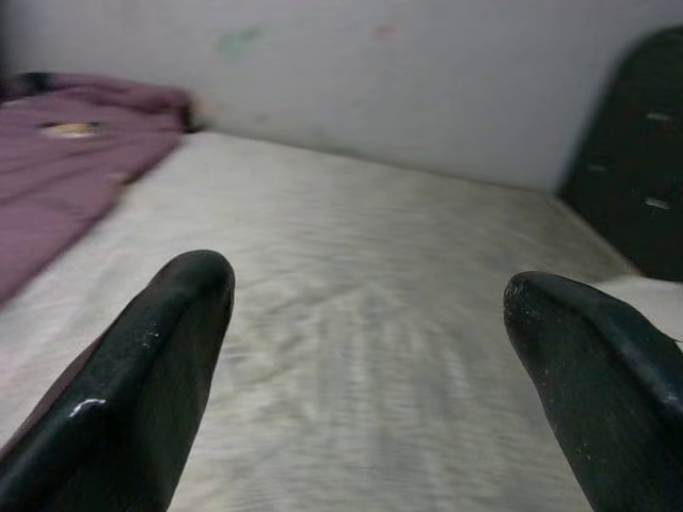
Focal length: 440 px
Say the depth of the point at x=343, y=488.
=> The point at x=343, y=488 sits about 46.7 cm away.
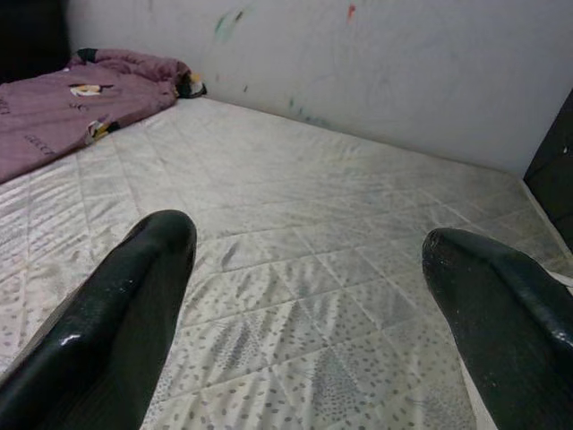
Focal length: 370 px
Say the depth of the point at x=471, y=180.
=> The point at x=471, y=180 sits about 113.4 cm away.
